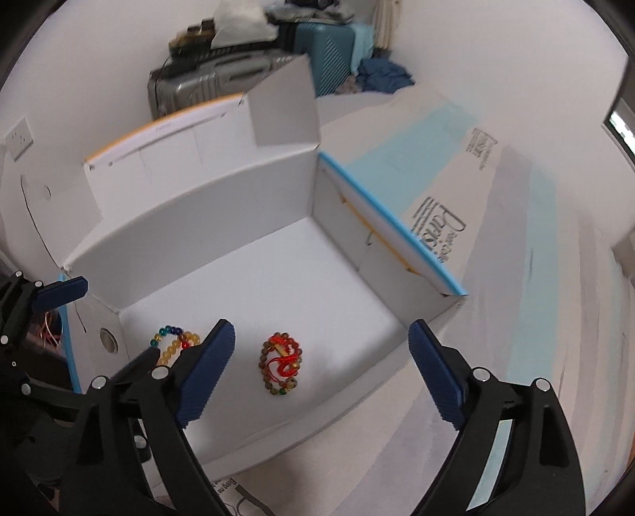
Operator: does the spot at <322, 339> sit further than 40 centimeters away from the lens
Robot: no
Operator: Based on this photo, what's the distance between the spot at <135, 244> and the spot at <362, 364>?
Robot: ~28.5 centimeters
Operator: is the spot at <478, 240> behind the spot at <135, 244> depth-wise
Robot: yes
Operator: Give the depth of the spot at <485, 289> relative to the camera.
Robot: ~35.9 centimeters
Operator: Need the closer of the spot at <447, 66> and the spot at <362, 364> to the camera.
Robot: the spot at <362, 364>
